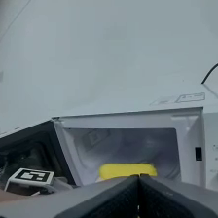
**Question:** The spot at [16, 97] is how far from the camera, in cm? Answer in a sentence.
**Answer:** The camera sees the spot at [16, 97] at a depth of 183.3 cm.

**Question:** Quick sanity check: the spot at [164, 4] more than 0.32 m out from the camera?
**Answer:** yes

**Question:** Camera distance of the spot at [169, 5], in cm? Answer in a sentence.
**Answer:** The spot at [169, 5] has a depth from the camera of 57.1 cm.

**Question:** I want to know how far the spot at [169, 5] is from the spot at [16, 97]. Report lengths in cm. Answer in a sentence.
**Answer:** The spot at [16, 97] lies at a distance from the spot at [169, 5] of about 197.4 cm.

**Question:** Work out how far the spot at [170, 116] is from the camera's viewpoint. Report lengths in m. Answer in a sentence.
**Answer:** Looking through the camera, the spot at [170, 116] is about 0.192 m away.

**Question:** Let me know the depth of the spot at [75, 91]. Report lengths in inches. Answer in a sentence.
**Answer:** The spot at [75, 91] appears at a camera distance of 43.5 in.

